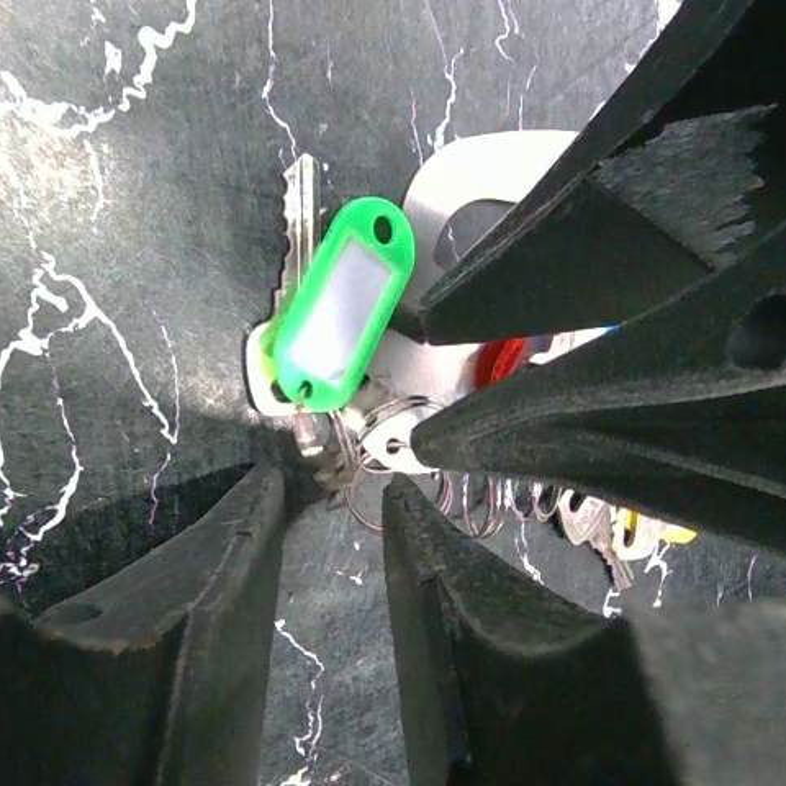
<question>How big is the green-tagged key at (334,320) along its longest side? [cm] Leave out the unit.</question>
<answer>4.6</answer>
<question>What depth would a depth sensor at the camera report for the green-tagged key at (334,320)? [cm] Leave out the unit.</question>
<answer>14.7</answer>
